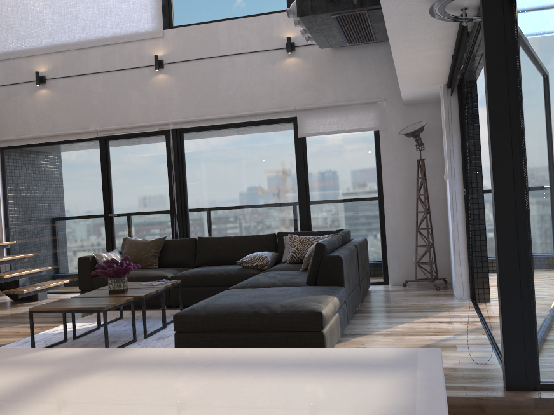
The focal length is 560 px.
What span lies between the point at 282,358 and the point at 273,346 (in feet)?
8.07

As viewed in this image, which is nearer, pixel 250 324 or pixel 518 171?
pixel 518 171

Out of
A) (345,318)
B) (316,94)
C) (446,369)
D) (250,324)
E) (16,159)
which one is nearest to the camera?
(446,369)

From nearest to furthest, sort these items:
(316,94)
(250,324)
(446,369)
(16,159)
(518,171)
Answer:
(518,171) → (446,369) → (250,324) → (316,94) → (16,159)

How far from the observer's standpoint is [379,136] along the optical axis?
257 inches

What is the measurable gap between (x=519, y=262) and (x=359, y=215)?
12.6 feet

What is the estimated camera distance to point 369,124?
256 inches

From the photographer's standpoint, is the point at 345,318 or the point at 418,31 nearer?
the point at 418,31

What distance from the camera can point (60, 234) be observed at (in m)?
7.64

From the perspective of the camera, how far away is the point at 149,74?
719cm

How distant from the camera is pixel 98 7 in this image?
734 centimetres

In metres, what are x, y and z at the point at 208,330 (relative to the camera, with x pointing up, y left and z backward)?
(-0.78, 0.44, -3.61)

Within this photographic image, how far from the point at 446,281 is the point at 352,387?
568cm

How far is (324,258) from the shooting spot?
444 centimetres

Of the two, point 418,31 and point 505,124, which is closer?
point 505,124

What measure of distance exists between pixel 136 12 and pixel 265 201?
2938 mm

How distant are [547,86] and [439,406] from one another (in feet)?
7.98

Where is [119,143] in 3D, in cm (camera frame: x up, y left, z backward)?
(84, 206, -741)

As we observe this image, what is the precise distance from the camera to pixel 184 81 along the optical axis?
7.07 metres

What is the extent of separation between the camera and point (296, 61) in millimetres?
6702

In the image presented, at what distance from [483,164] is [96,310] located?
134ft

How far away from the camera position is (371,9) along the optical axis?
4326 millimetres

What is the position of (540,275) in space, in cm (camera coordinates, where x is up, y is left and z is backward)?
(-34, -132, -281)
